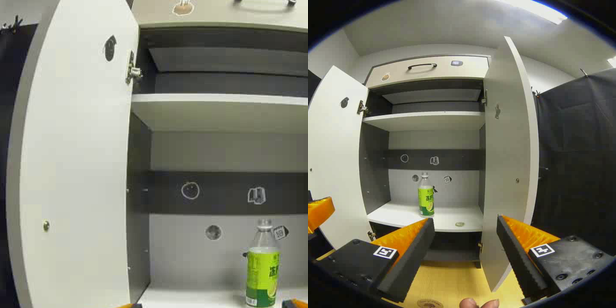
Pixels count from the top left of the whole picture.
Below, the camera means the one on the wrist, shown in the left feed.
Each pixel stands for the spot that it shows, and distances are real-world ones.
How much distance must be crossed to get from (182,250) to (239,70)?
21.64 inches

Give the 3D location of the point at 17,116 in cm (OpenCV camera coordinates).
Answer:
(-11.1, -3.5, 20.8)

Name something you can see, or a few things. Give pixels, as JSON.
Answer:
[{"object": "clear bottle", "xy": [263, 266]}]

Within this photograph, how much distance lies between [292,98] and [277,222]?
1.235 ft

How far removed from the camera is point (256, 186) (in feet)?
2.181

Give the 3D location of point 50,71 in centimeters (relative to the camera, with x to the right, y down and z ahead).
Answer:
(-9.7, -8.4, 23.9)

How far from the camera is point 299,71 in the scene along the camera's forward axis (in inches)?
25.26

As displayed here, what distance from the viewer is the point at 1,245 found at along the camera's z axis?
2.884ft

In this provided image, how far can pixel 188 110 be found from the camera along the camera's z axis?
538 mm

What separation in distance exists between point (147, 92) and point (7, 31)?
2.981ft

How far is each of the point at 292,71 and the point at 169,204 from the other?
507 mm

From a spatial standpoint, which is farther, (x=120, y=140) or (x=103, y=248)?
(x=120, y=140)

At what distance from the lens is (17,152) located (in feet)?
0.669

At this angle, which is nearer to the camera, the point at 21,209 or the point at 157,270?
the point at 21,209

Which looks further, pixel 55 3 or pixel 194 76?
pixel 194 76

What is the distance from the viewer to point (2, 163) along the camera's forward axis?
0.936 m

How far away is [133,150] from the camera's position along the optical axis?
1.788ft

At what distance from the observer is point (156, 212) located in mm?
703
